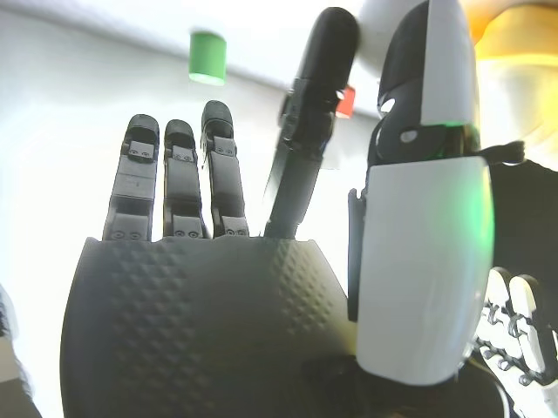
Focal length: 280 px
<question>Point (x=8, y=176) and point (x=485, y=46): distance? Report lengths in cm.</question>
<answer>36.4</answer>
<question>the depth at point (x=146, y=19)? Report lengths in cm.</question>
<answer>18.8</answer>
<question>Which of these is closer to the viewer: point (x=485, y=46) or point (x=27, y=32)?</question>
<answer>point (x=485, y=46)</answer>
